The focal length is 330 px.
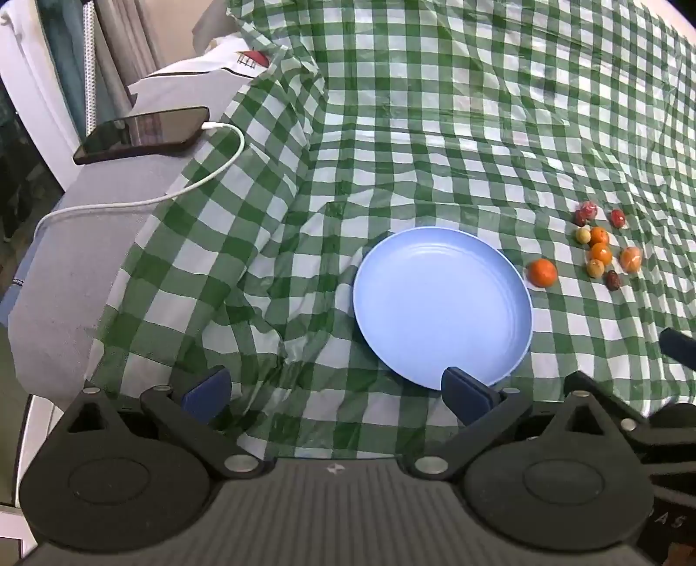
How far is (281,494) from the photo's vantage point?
0.050 m

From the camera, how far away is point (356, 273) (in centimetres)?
35.0

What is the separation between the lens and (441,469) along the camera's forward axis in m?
0.057

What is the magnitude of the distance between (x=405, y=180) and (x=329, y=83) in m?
0.277

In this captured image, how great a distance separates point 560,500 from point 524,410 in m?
0.040

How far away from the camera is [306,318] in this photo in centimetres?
32.3

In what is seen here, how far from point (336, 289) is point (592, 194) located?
0.509 metres

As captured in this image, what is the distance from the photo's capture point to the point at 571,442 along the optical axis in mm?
57

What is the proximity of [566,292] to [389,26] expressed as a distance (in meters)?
0.544

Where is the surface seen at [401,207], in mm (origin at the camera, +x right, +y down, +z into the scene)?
(84, -110, 416)

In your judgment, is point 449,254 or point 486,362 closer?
point 486,362

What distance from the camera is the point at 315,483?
0.054 metres

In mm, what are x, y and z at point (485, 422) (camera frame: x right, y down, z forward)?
(39, 35, 74)

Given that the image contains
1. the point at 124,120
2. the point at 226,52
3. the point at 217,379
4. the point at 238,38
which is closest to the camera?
the point at 217,379

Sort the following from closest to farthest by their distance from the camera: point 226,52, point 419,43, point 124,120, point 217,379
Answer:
point 217,379
point 124,120
point 226,52
point 419,43

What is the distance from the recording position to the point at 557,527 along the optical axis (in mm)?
34

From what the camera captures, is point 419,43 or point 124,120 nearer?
point 124,120

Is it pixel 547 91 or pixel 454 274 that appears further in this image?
pixel 547 91

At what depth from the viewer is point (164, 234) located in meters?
0.244

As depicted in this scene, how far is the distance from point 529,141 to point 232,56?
1.838 feet

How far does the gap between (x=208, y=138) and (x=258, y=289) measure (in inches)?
6.93

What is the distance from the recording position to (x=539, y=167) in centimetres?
47.1

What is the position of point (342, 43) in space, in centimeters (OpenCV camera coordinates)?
(0.9, -46.1, 47.9)
